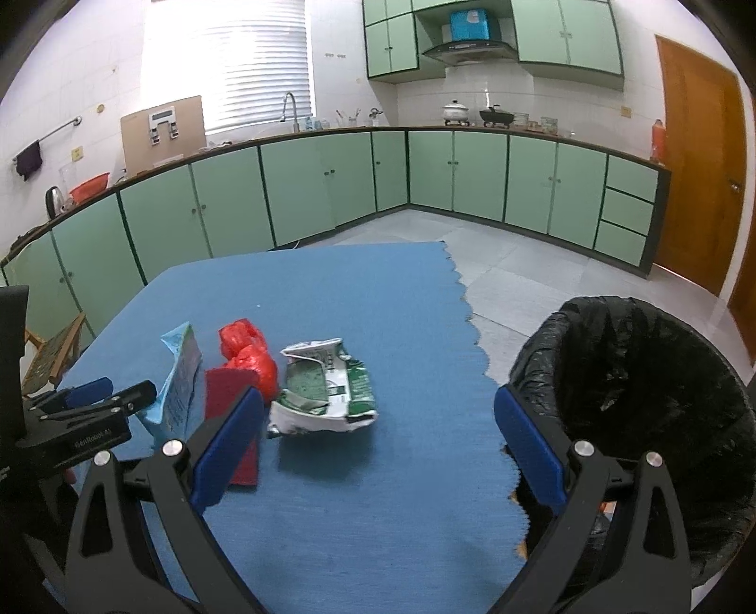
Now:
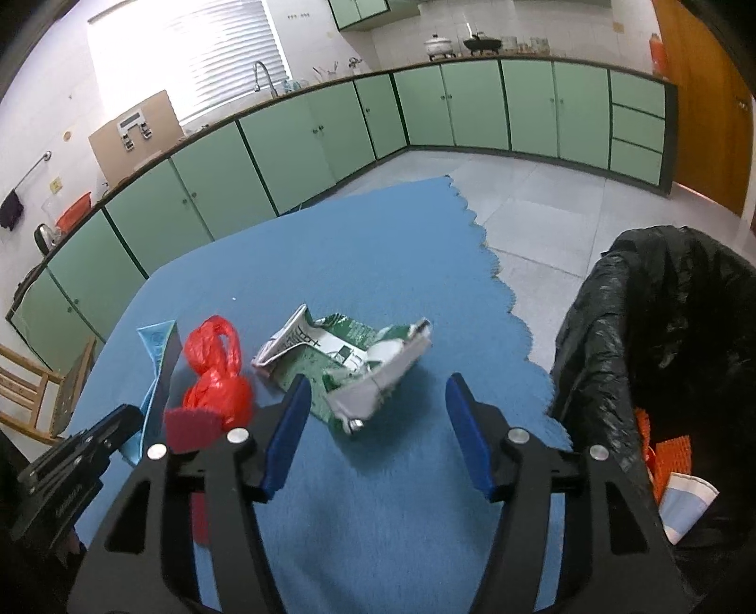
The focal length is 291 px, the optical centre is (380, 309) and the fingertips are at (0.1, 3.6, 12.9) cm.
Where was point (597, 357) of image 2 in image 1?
[531, 373]
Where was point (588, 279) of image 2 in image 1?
[538, 330]
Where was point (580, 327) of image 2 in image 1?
[524, 358]
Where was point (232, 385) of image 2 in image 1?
[266, 366]
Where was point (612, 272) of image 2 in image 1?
[555, 324]
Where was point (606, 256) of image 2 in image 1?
[554, 314]
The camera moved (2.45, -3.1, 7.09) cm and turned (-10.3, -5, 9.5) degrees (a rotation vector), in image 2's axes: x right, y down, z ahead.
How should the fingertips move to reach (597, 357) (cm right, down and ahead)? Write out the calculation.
Match in image 1: (531, 373)
Lens distortion: noticeable, but triangulation still works here
With the camera's turn undone = (531, 373) rotated by (10.3, 5, -9.5) degrees = (567, 293)
Shift in y = 293 - 357 = -64 px
Pixels from centre = 293 - 309 = -16 px
Depth = (focal length × move down - pixels from centre × move ahead) / shift = (291 × (-3.1) - (-16) × 7.09) / (-64) = (-902.1 - (-113.44)) / (-64) = -788.66 / (-64) = 12.3 cm
Right of the camera ≈ 11.7 cm
Down from the camera ≈ 2.6 cm
From the fingertips = (right, down, depth) - fingertips = (11.7, 2.6, 12.3) - (0.1, 3.6, 12.9) = (11.6, -1.0, -0.6) cm
Between the fingers? no
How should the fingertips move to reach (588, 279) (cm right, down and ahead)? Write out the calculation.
Match in image 1: (538, 330)
Lens distortion: too large to triangulate
Depth by eye ≈ 16.9 cm
Right of the camera ≈ 15.0 cm
Down from the camera ≈ -2.2 cm
From the fingertips = (right, down, depth) - fingertips = (15.0, -2.2, 16.9) - (0.1, 3.6, 12.9) = (14.9, -5.8, 4.0) cm
Between the fingers? no
